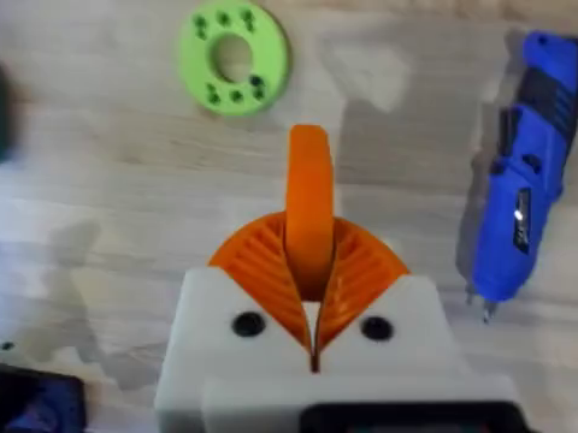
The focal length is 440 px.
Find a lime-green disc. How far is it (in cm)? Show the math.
Location: (259, 25)
Edges: (178, 57), (288, 57)
Size in pixels = 288 - 178 = 110 px
Real size ≈ 8.9 cm
Depth = focal length · real size / size in pixels = 440 · 8.9 / 110 = 35.6 cm
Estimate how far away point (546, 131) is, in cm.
31.8
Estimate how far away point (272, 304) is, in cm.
15.3
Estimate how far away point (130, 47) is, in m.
0.37
